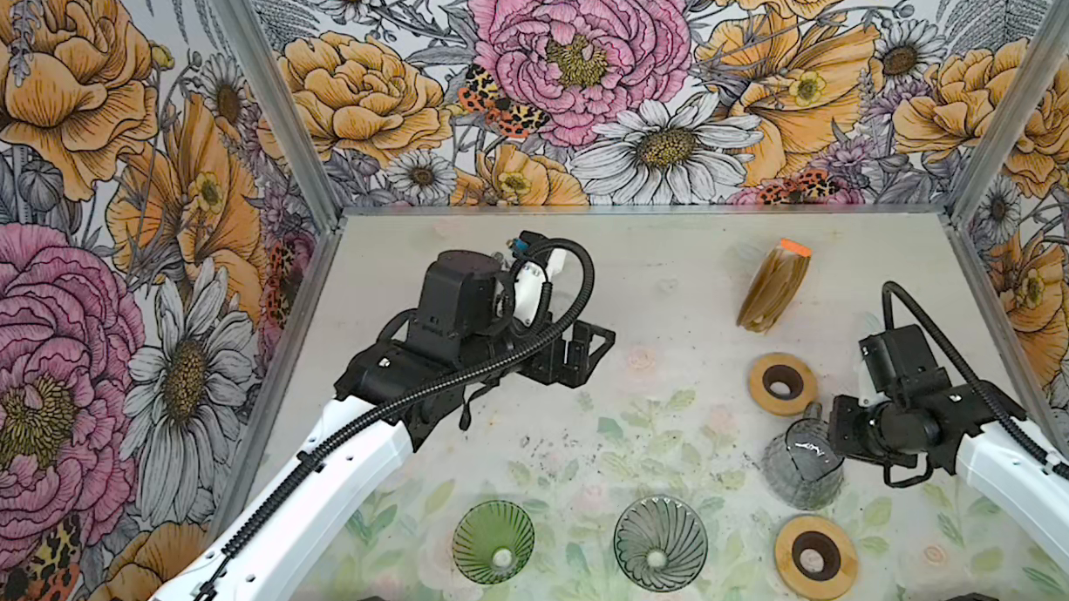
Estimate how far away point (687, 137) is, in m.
1.171
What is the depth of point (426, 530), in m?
0.866
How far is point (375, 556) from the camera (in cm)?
84.6
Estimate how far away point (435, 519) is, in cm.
87.9
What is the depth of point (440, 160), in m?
1.206
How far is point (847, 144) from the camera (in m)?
1.188
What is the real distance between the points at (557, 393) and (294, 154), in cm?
62.5
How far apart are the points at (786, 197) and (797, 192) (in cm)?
2.3
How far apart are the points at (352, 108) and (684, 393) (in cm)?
72.3
